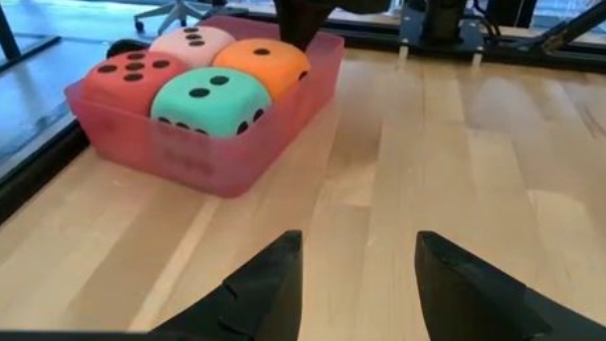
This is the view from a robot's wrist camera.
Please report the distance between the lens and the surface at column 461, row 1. 583mm.
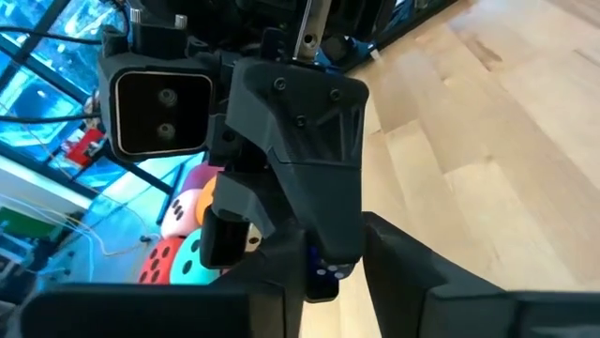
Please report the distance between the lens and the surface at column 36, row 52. 2801mm.
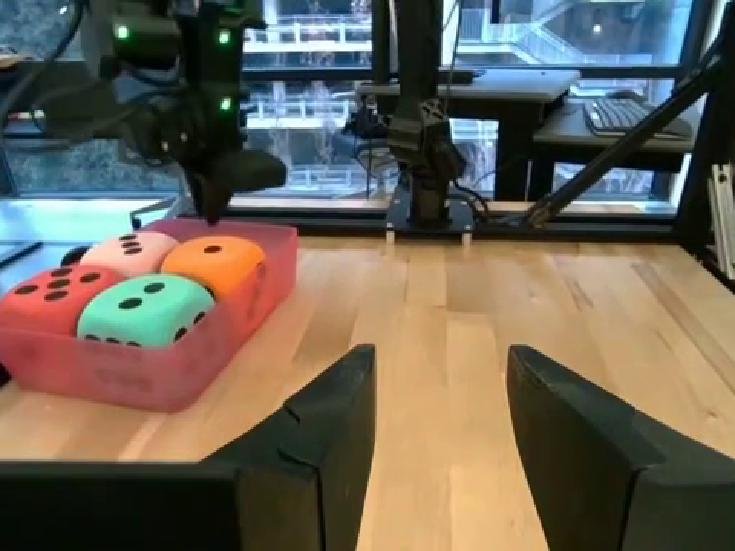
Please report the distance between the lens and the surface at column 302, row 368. 445mm.
